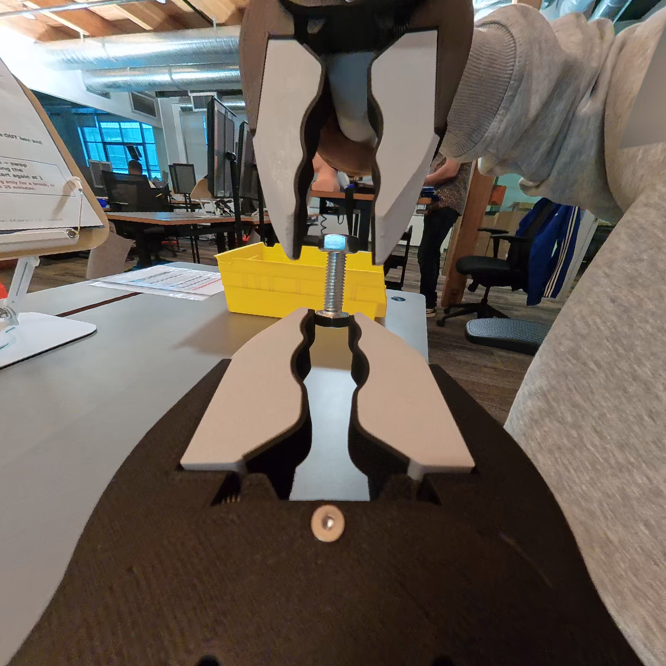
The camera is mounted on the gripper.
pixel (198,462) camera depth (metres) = 0.06
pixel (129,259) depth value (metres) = 3.97
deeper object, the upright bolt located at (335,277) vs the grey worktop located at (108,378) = grey worktop
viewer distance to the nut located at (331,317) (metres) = 0.13
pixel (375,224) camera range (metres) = 0.12
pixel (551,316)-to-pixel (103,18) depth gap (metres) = 1.46
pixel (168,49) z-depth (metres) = 4.14
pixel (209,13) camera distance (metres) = 3.93
